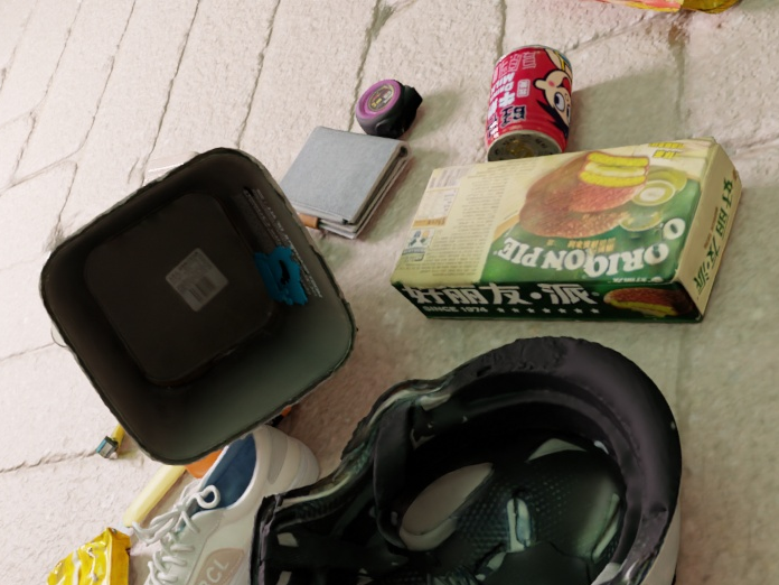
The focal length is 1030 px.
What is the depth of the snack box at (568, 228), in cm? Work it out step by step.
Endpoints: (410, 226), (733, 224)
Actual span ≈ 24.2 cm
Span in pixels = √((733 − 410)² + (226 − 224)²) = 323 px
Distance from the camera = focal length × actual span ÷ span in pixels = 1030 × 24.2 ÷ 323 = 77.2 cm
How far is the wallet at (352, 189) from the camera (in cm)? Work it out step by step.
Endpoints: (368, 135), (309, 226)
Actual span ≈ 10.6 cm
Span in pixels = √((368 − 309)² + (226 − 135)²) = 108 px
Distance from the camera = focal length × actual span ÷ span in pixels = 1030 × 10.6 ÷ 108 = 101.1 cm
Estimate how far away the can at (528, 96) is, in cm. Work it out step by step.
Endpoints: (530, 45), (529, 157)
Actual span ≈ 9.3 cm
Span in pixels = √((530 − 529)² + (157 − 45)²) = 112 px
Distance from the camera = focal length × actual span ÷ span in pixels = 1030 × 9.3 ÷ 112 = 85.5 cm
